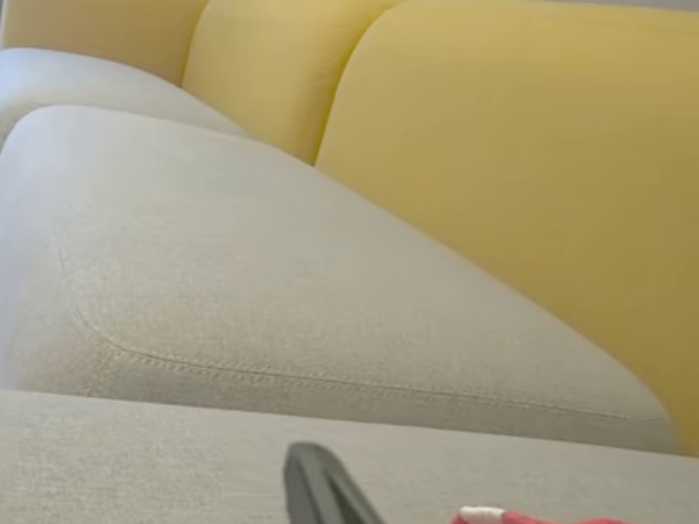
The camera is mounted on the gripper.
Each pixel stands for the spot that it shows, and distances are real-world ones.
- Based on this photo, what's the distance between the spot at pixel (x=375, y=224) and the spot at pixel (x=673, y=409)?
- 0.397 meters
- How much distance separates the camera from the spot at pixel (x=375, y=224)?
- 1.066 meters
- In terms of distance to the camera, which is greater: the spot at pixel (x=232, y=86) or the spot at pixel (x=643, y=498)?
- the spot at pixel (x=232, y=86)
- Depth reading at the spot at pixel (x=63, y=307)?
- 0.605 meters
- In this image, is the spot at pixel (x=250, y=373) over 1 meter away from the camera? Write 1 for yes and 0 for no.
- 0
- From the camera's point of view, which is nearer: the spot at pixel (x=201, y=61) or the spot at pixel (x=673, y=409)?
- the spot at pixel (x=673, y=409)
